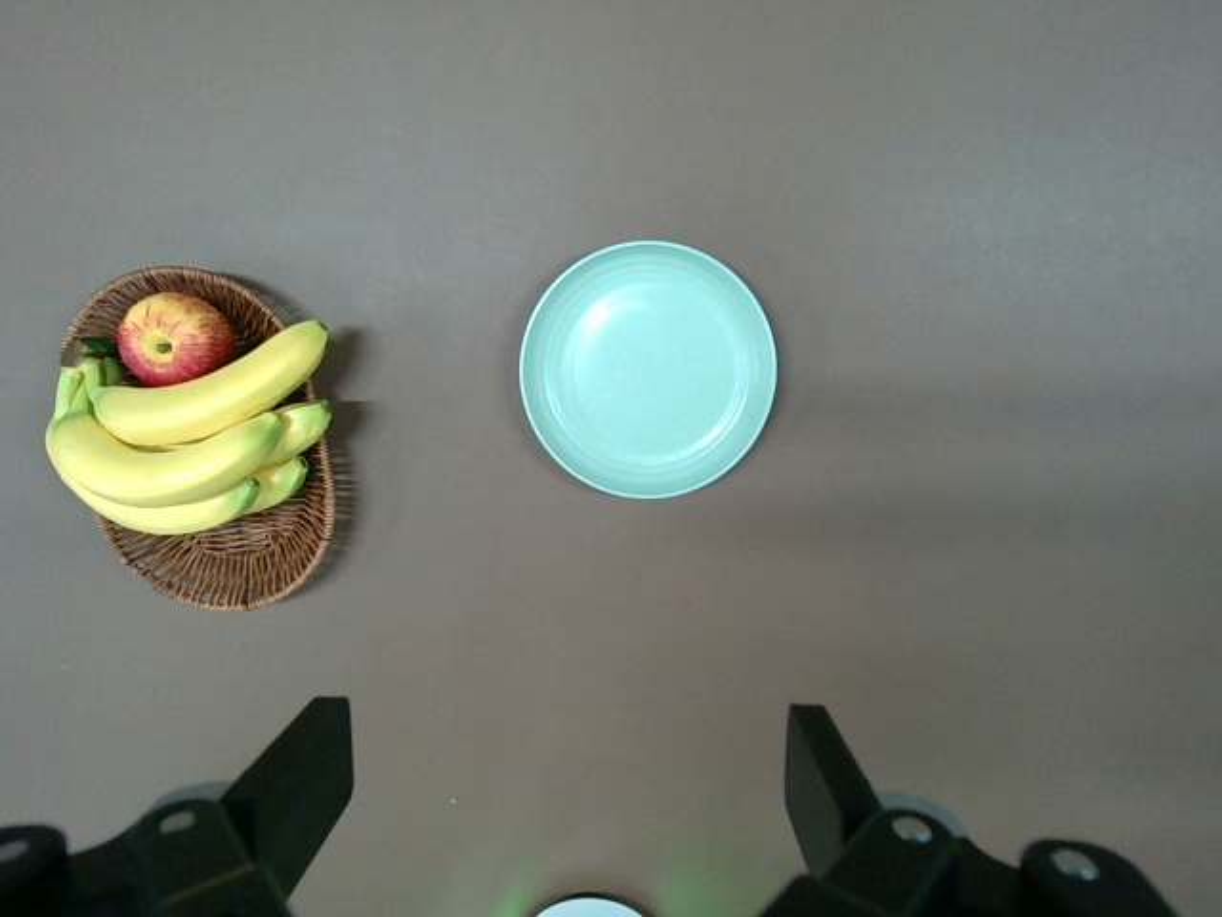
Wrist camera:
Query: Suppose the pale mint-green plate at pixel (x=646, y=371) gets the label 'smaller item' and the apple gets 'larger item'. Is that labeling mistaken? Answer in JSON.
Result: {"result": "yes"}
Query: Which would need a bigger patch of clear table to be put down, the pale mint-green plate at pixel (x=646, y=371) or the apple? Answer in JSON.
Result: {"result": "the pale mint-green plate"}
